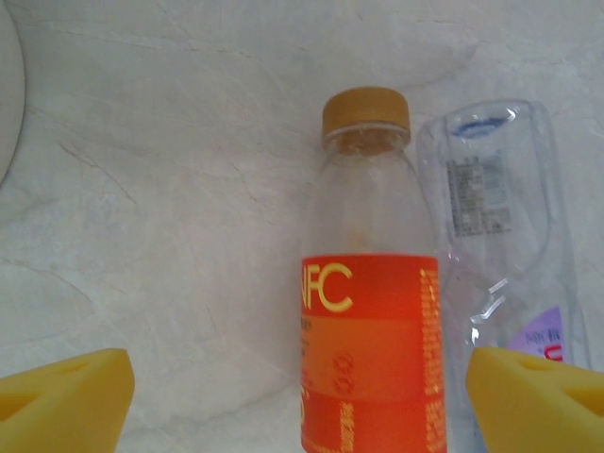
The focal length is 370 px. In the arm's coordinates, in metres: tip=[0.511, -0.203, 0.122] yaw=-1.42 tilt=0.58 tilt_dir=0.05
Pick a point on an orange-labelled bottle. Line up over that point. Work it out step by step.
Orange-labelled bottle: at (372, 396)
Going straight down, the gripper lands at: (285, 320)
Offset right in the picture ≈ 0.027 m
Offset up in the picture ≈ -0.019 m
Picture right, in the arm's axes = (cos(yaw), sin(yaw)) = (cos(-1.42), sin(-1.42)) = (0.150, -0.989)
Picture up, in the arm's axes = (-sin(yaw), cos(yaw)) = (0.989, 0.150)
Move = offset right · picture right + offset up · picture up = 0.027 · (0.150, -0.989) + (-0.019) · (0.989, 0.150) = (-0.015, -0.030) m
New position = tip + move = (0.511, -0.203) + (-0.015, -0.030) = (0.496, -0.233) m
Length of the move = √((-0.015)² + (-0.030)²) = 0.034 m
Already lined up (within 0.02 m)? 0.034 ≥ 0.02, so no
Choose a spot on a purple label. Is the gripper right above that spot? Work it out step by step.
Purple label: at (540, 339)
Going straight down, the gripper lands at: (285, 320)
Offset right in the picture ≈ 0.092 m
Offset up in the picture ≈ -0.001 m
Picture right, in the arm's axes = (cos(yaw), sin(yaw)) = (cos(-1.42), sin(-1.42)) = (0.150, -0.989)
Picture up, in the arm's axes = (-sin(yaw), cos(yaw)) = (0.989, 0.150)
Move = offset right · picture right + offset up · picture up = 0.092 · (0.150, -0.989) + (-0.001) · (0.989, 0.150) = (0.013, -0.091) m
New position = tip + move = (0.511, -0.203) + (0.013, -0.091) = (0.524, -0.294) m
Length of the move = √(0.013² + (-0.091)²) = 0.092 m
Lined up (within 0.02 m)? 0.092 ≥ 0.02, so no
